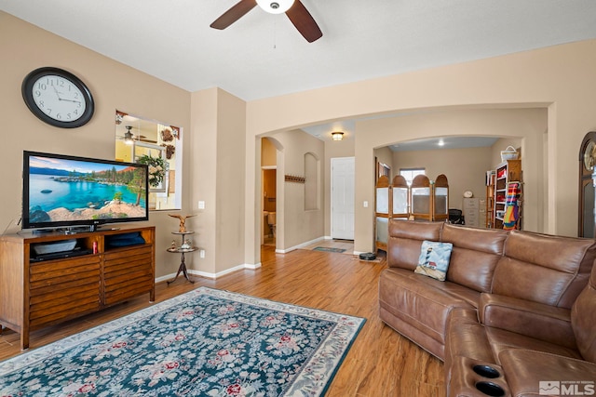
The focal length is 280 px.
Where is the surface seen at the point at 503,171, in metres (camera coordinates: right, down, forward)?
(4.03, -0.53, 5.43)

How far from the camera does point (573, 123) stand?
307 centimetres

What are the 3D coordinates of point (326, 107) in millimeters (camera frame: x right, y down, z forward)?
(440, -1415, 4293)

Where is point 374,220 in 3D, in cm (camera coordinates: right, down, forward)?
(169, 49, 610)

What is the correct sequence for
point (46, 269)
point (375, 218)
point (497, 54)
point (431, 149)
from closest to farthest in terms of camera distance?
point (46, 269) → point (497, 54) → point (375, 218) → point (431, 149)

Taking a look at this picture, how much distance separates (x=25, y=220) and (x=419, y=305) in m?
3.42

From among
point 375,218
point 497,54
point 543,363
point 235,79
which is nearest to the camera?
point 543,363

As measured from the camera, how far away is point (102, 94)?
3406 millimetres

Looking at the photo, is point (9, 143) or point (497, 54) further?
point (497, 54)

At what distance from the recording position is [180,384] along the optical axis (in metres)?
1.84

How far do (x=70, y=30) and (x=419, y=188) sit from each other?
5724 millimetres

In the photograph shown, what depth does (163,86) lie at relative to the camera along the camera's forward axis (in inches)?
164

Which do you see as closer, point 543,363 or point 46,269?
point 543,363

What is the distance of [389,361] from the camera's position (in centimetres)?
215

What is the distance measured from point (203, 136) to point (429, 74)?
11.3 ft

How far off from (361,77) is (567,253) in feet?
10.2

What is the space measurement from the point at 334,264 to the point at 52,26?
5.05 meters

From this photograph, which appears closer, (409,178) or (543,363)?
(543,363)

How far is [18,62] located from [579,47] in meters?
5.86

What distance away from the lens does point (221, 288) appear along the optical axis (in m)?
3.84

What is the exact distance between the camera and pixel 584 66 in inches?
119

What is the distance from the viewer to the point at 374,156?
619 cm

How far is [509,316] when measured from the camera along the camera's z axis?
1.70 metres
